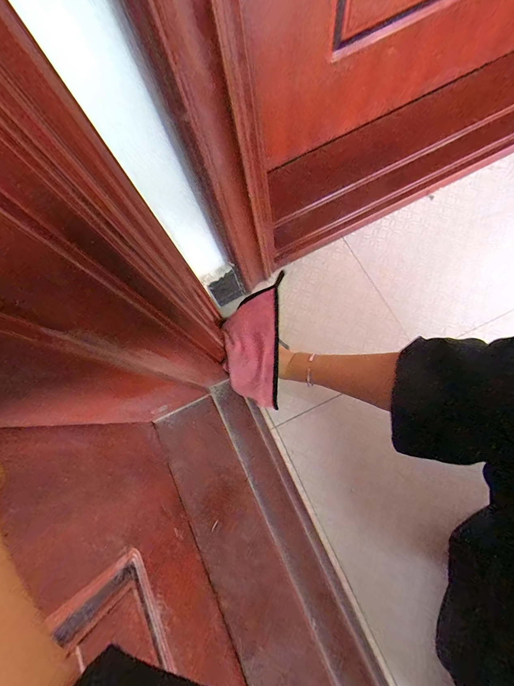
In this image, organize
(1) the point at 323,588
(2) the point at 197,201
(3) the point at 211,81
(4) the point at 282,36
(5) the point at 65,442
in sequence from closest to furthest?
1. (3) the point at 211,81
2. (5) the point at 65,442
3. (2) the point at 197,201
4. (1) the point at 323,588
5. (4) the point at 282,36

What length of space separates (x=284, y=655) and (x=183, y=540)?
241 mm

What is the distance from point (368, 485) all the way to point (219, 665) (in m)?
0.362

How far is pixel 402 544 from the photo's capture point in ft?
1.849

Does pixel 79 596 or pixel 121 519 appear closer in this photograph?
pixel 79 596

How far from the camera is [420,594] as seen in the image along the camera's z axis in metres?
0.551

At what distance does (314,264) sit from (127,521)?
1.932ft

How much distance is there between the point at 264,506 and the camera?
552mm

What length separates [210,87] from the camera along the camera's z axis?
0.279 m

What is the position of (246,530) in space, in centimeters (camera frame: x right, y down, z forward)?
(-1.9, 33.3, 54.2)

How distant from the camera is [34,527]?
0.278m

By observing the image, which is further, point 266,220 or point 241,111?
point 266,220

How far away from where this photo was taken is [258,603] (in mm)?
509

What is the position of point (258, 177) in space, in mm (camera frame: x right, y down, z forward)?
(2, -229, 419)

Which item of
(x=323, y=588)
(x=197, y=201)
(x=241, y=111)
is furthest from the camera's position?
(x=323, y=588)

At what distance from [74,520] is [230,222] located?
1.378 feet

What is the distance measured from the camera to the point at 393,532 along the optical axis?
1.853 feet

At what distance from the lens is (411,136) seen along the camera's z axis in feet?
2.640

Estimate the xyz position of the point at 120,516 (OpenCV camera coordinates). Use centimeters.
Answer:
(-17.3, 22.1, 38.8)

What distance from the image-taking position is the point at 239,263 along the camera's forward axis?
22.76 inches

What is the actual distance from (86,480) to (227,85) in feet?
1.470

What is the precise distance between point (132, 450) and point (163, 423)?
9.6 cm
